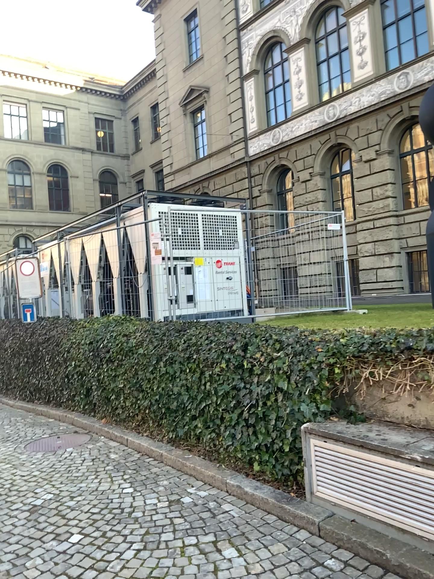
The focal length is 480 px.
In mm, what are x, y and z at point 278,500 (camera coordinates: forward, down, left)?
(3395, 1533, -439)

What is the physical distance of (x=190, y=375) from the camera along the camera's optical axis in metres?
4.70

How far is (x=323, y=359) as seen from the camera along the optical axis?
3479 millimetres

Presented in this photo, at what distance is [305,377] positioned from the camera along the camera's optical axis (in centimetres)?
355

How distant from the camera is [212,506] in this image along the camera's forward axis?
3.47m

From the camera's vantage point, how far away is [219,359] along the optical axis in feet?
14.4

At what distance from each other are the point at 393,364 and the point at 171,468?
85.9 inches

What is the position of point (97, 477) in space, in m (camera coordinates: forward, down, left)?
(4.18, 1.69, 1.03)

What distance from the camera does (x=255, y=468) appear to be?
3.79m

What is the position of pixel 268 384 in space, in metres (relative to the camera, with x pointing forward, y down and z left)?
(3.82, 0.81, -0.42)

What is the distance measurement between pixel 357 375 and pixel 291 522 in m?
1.07

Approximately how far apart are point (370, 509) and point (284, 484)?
781 mm

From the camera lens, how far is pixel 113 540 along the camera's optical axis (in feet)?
10.3

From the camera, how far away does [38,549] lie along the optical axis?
311 cm

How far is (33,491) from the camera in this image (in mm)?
3990
